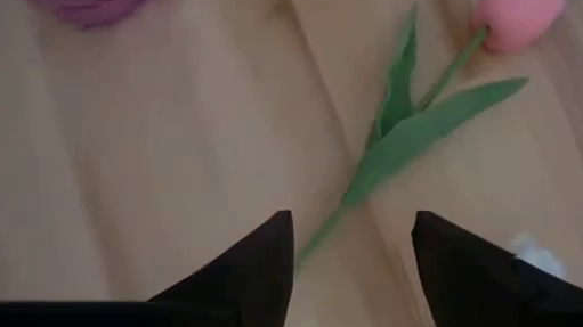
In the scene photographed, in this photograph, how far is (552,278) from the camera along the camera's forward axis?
62mm

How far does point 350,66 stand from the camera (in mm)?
191

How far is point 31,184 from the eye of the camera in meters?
0.197

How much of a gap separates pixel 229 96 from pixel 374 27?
0.084 meters

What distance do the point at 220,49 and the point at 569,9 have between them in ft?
0.614

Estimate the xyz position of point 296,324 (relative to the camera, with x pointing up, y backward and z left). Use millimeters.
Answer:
(-78, -179, -3)

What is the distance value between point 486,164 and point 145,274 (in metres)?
0.178

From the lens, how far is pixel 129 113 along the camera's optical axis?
197 millimetres

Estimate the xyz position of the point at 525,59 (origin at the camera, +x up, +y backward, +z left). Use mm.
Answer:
(55, -183, -123)

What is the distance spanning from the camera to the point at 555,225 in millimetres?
173

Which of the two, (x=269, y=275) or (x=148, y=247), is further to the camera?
(x=148, y=247)

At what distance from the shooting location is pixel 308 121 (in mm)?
189

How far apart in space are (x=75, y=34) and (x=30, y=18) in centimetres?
2.7

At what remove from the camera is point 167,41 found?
20.0 centimetres

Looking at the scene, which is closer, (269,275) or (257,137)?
(269,275)

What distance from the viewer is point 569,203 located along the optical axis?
6.83 inches

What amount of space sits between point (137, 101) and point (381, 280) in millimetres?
153

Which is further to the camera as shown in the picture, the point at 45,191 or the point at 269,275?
the point at 45,191

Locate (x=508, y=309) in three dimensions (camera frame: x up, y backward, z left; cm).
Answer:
(-2.4, -5.8, -3.6)

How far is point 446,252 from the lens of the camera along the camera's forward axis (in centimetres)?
8.1

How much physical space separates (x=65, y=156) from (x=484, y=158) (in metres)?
0.213
